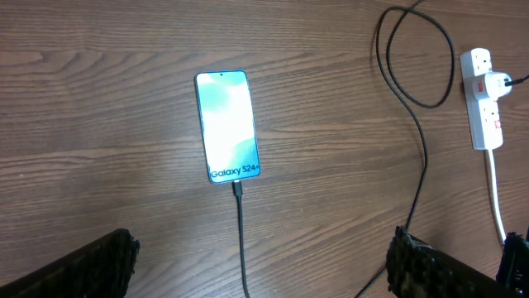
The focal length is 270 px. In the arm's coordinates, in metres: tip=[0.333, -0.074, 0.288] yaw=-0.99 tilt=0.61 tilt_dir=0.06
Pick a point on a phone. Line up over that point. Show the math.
Phone: at (223, 88)
Going straight down, the gripper lands at: (193, 186)
Offset right in the image ≈ 0.038 m
Offset up in the image ≈ 0.139 m
Image right, in the arm's axes = (cos(yaw), sin(yaw)) = (cos(-0.99), sin(-0.99)) = (0.549, -0.836)
Image up, in the arm's axes = (-sin(yaw), cos(yaw)) = (0.836, 0.549)
Move = offset right · image right + offset up · image up = 0.038 · (0.549, -0.836) + 0.139 · (0.836, 0.549) = (0.137, 0.045) m
Target = tip + move = (0.333, -0.074) + (0.137, 0.045) = (0.470, -0.029) m
Distance to move = √(0.137² + 0.045²) = 0.144 m
Lined up already (within 0.02 m)? 0.144 ≥ 0.02, so no
